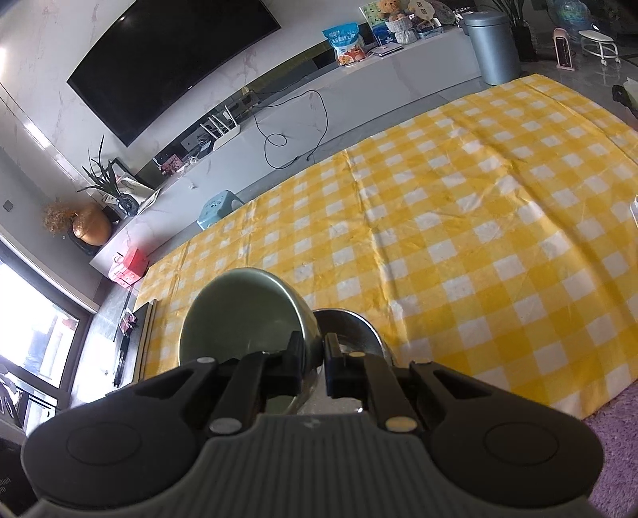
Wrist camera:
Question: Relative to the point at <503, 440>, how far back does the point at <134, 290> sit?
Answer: 1.759 m

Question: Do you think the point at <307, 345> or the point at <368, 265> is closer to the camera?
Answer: The point at <307, 345>

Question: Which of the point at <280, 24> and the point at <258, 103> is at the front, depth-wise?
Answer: The point at <280, 24>

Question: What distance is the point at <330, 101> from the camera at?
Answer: 1.333 m

